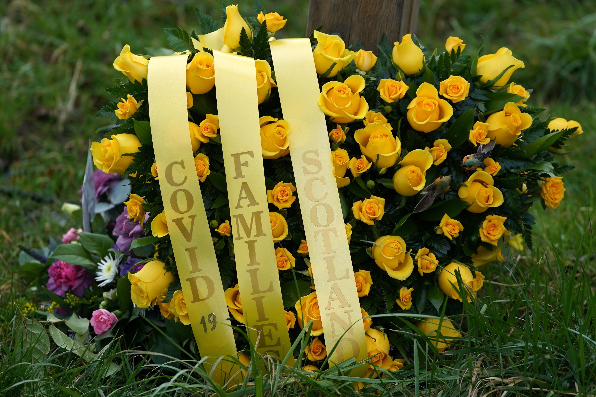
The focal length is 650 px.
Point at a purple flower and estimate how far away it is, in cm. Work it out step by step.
Position in the image: (68, 278)
Edges: (47, 274), (92, 282)
Span in pixels = √((92 − 47)² + (282 − 274)²) = 46 px
Actual span ≈ 6.7 cm
Depth = focal length × actual span ÷ span in pixels = 650 × 6.7 ÷ 46 = 94.7 cm
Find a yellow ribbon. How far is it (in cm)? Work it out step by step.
Position in the image: (318, 200)
Edges: (287, 39), (354, 374)
Span in pixels = √((354 − 287)² + (374 − 39)²) = 342 px
Actual span ≈ 41.8 cm
Depth = focal length × actual span ÷ span in pixels = 650 × 41.8 ÷ 342 = 79.4 cm
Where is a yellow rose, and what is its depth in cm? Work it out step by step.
Position in the image: (428, 109)
Edges: (426, 131), (430, 84)
Span in pixels = √((430 − 426)² + (131 − 84)²) = 47 px
Actual span ≈ 5.9 cm
Depth = focal length × actual span ÷ span in pixels = 650 × 5.9 ÷ 47 = 81.6 cm
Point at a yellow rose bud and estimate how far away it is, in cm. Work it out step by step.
Position in the image: (115, 153)
Edges: (94, 163), (139, 140)
Span in pixels = √((139 − 94)² + (163 − 140)²) = 51 px
Actual span ≈ 6.2 cm
Depth = focal length × actual span ÷ span in pixels = 650 × 6.2 ÷ 51 = 79.0 cm
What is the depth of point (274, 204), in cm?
79.7
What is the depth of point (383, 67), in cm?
87.8
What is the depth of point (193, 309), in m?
0.794
